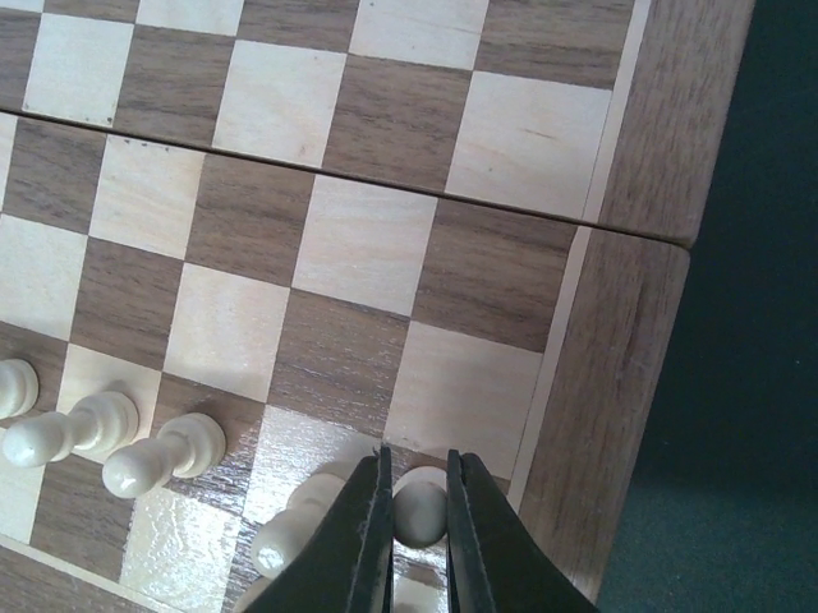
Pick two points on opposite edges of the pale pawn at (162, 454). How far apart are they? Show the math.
Real size ~ 2.9 cm
Opposite edges: (102, 475), (223, 434)
Size in the image = sqrt((223 - 102)**2 + (475 - 434)**2) = 128 px
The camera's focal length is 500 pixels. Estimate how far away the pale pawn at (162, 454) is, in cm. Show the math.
Depth = focal length * real size / size in the image = 500 * 2.9 / 128 = 11.3 cm
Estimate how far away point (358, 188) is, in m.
0.118
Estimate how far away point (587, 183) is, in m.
0.107
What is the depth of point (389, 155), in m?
0.117
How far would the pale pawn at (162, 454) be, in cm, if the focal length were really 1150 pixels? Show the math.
Depth = focal length * real size / size in the image = 1150 * 2.9 / 128 = 26.1 cm
